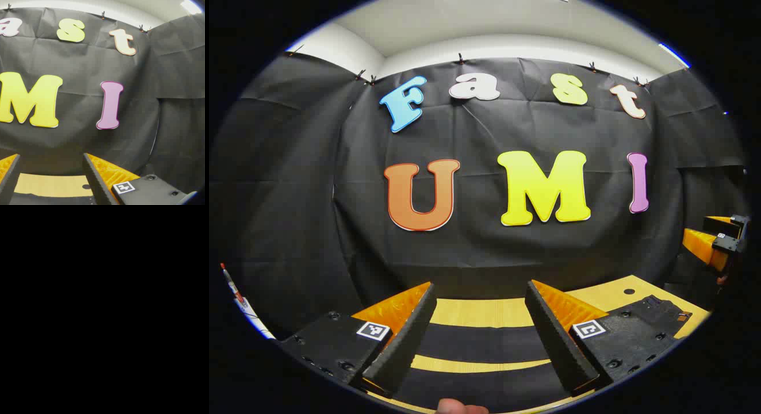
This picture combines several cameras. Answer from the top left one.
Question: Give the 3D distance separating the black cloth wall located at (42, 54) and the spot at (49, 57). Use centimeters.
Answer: 4.4 cm

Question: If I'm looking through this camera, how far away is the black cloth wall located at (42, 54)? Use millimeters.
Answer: 609 mm

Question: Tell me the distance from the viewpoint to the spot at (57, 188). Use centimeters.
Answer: 47.6 cm

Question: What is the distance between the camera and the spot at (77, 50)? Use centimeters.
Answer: 71.3 cm

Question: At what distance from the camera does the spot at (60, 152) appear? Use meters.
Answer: 0.607 m

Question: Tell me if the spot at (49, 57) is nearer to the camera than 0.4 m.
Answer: no

